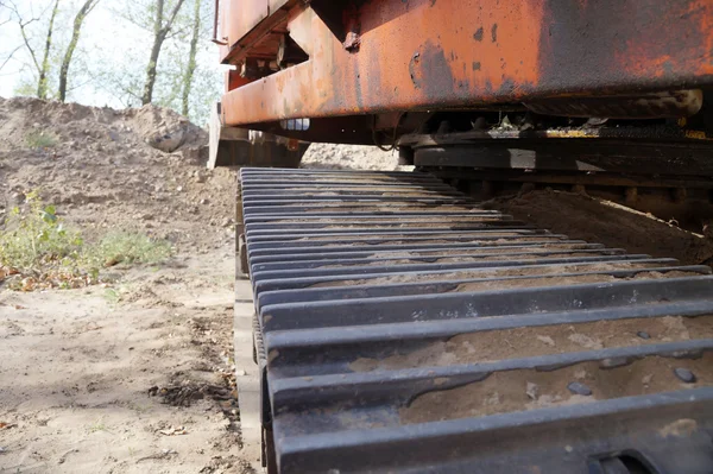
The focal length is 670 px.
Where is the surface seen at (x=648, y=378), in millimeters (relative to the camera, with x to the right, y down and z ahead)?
(520, 252, 1194)

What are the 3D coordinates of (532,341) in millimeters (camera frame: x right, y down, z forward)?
(342, 203, 1299)

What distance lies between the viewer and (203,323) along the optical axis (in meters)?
5.44

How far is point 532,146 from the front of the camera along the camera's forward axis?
287 centimetres

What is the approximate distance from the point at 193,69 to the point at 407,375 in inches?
884

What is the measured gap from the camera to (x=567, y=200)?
294 centimetres

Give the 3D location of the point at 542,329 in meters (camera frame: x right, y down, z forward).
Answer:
(0.37, 0.19, 1.34)

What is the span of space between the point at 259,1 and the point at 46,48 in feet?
62.2

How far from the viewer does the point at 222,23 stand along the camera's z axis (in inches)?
168

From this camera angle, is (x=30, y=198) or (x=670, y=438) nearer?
(x=670, y=438)

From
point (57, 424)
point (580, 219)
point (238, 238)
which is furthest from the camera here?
point (238, 238)

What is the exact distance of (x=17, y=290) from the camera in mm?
6742

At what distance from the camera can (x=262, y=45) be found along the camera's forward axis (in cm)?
358

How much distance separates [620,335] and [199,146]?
1212cm

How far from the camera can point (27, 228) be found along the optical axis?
8.45 m

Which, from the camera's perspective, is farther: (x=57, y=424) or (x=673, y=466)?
(x=57, y=424)

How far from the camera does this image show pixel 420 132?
11.8 ft

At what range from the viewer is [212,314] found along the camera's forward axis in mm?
5766

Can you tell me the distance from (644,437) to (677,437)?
0.19 ft

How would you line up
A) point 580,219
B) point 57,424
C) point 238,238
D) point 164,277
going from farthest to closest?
1. point 164,277
2. point 238,238
3. point 57,424
4. point 580,219

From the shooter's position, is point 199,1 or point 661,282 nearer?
point 661,282

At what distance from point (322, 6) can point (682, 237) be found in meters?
1.69

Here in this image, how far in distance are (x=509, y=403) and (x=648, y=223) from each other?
1987 mm
